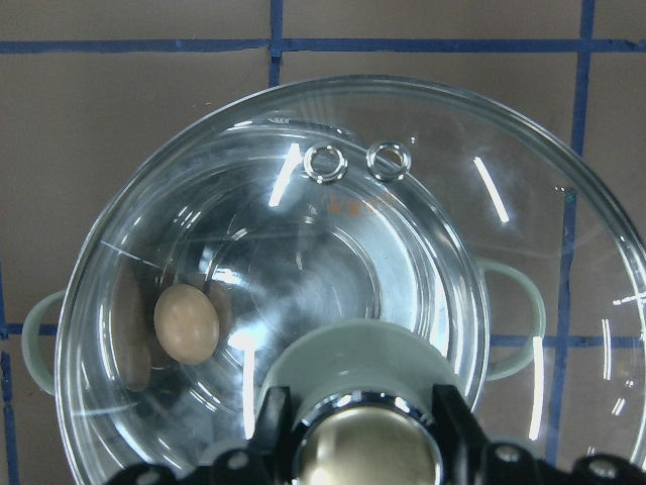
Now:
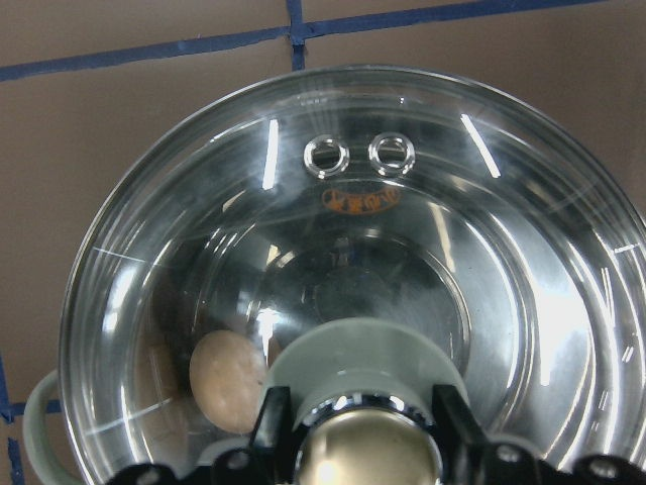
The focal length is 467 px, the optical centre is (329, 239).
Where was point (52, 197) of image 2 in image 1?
[58, 157]
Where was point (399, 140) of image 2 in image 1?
moved
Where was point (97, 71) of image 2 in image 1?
[105, 55]
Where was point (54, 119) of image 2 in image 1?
[65, 92]
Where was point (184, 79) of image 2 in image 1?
[178, 72]
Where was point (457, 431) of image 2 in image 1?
on the gripper
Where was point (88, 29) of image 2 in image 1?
[101, 19]
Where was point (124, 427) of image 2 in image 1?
[99, 343]
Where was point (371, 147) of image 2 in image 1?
moved
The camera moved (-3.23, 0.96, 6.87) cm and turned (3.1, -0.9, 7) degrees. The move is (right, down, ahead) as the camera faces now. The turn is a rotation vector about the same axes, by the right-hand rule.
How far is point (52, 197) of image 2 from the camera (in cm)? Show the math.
In image 1: (58, 157)
Lens distortion: small
Corrected for the turn = (58, 157) rotated by (-3.1, 0.9, -7) degrees = (63, 216)
Shift in y = 216 - 197 = 19 px
Pixels from centre = 216 - 239 = -23 px
Depth = (focal length · move down - pixels from centre · move ahead) / shift = (467 · 0.96 - (-23) · 6.87) / 19 = (448.32 - (-158.01)) / 19 = 606.33 / 19 = 31.9 cm
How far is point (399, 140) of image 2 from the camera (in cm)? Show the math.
In image 1: it moved, so can't triangulate
Depth ≈ 20.4 cm
